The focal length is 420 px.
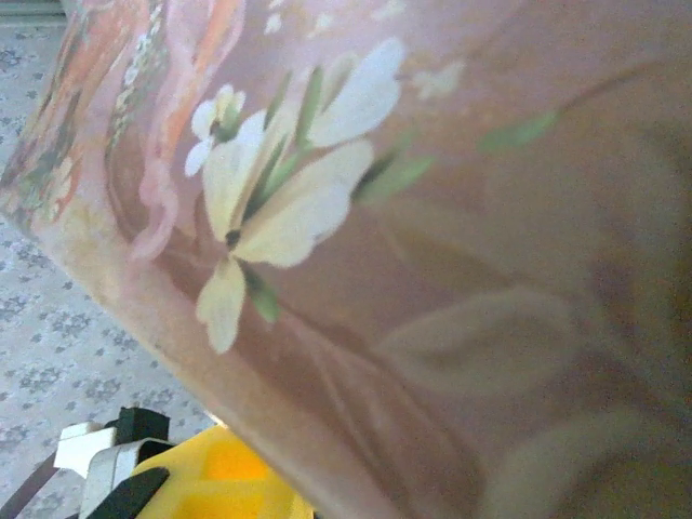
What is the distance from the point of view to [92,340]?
0.67 metres

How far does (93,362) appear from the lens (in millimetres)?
663

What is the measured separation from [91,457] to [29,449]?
0.61 m

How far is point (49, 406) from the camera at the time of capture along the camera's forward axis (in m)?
0.62

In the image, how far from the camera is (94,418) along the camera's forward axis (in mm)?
659

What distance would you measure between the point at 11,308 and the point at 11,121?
0.28 metres

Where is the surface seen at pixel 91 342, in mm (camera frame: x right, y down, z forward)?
(-406, 130, 663)

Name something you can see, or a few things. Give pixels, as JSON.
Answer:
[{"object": "pink floral packet", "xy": [357, 216]}]

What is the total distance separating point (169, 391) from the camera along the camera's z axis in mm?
726

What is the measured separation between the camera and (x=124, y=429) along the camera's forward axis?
0.16m

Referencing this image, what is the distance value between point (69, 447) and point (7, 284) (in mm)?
581

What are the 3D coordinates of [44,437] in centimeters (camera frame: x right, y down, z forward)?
(-44.8, 26.3, 61.9)

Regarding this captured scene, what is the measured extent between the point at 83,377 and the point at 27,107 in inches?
16.71

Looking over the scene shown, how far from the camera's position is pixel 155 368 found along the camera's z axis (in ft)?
2.35

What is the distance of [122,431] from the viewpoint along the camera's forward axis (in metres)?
0.16
